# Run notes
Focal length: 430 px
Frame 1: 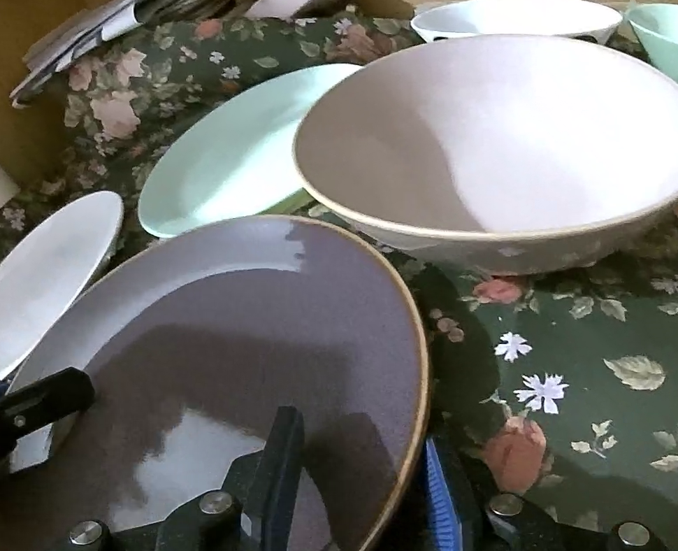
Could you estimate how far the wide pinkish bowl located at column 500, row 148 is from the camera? Roughly 7.6 inches.
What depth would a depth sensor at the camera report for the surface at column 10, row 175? Around 14.6 inches.
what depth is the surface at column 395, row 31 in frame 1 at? Depth: 12.1 inches.
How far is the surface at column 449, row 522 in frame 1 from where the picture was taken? Its depth is about 2.9 inches.
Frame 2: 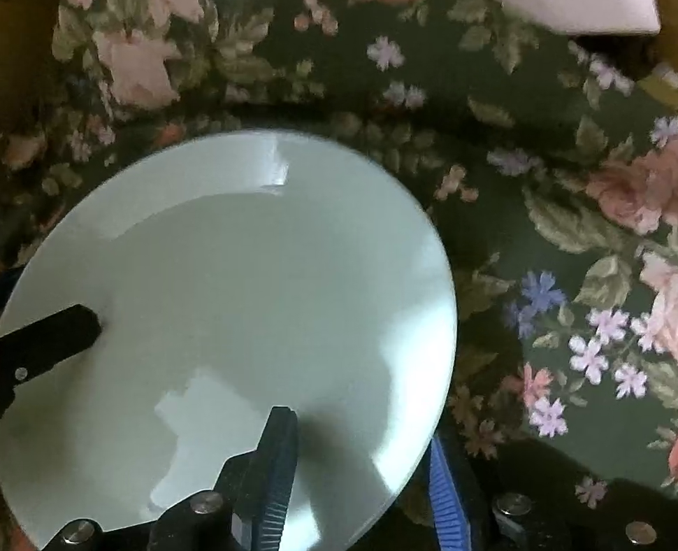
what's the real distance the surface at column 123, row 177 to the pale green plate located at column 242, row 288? Somewhere around 3.3 inches.
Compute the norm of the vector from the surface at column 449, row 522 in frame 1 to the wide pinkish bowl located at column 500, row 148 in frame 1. Approximately 6.8 inches.
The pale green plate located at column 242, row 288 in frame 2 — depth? 6.0 inches, roughly.
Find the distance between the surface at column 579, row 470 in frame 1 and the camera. I'd say 3.7 inches.
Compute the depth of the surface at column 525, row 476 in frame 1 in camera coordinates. 4.0 inches or so.
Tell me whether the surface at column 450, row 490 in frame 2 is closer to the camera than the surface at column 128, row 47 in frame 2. yes
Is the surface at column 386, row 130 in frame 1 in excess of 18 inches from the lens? no
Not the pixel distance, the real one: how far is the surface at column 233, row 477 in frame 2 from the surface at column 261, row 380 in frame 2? 2.1 inches
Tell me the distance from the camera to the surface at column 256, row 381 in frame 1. It's 5.8 inches away.
